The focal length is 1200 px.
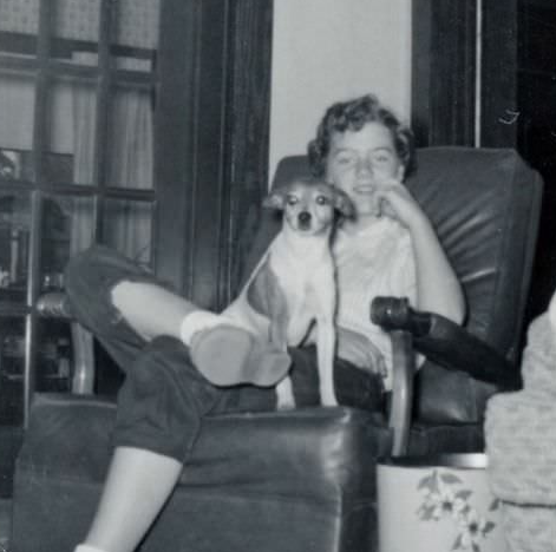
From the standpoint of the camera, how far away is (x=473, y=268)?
2.49 metres

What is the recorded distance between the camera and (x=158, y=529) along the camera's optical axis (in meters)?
2.19

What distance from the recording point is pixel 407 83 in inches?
168

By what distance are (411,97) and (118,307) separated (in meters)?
2.25

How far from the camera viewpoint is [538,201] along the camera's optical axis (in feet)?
8.34

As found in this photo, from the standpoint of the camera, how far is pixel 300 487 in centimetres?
202

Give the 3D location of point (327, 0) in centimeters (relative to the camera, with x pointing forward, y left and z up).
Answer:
(420, -17, 97)

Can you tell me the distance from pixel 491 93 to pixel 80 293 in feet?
7.53

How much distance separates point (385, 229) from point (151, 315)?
622mm

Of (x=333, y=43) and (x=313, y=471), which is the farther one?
(x=333, y=43)

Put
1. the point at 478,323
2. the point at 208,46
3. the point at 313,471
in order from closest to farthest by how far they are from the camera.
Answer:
the point at 313,471 < the point at 478,323 < the point at 208,46

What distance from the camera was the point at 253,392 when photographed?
2227 mm

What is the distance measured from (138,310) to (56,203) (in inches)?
73.4

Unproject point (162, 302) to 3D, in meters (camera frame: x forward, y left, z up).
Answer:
(2.18, 0.21, -0.05)

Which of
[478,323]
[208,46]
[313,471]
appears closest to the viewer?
[313,471]

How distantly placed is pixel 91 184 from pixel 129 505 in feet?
7.10

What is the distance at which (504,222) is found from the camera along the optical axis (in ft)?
8.13

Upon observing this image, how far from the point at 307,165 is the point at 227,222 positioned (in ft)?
3.72

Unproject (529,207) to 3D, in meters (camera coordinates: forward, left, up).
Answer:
(2.50, -0.53, 0.15)

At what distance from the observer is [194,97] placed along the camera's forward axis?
4.06 m

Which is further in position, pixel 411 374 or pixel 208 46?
pixel 208 46

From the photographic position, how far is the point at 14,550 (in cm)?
244

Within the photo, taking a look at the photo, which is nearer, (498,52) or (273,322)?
(273,322)
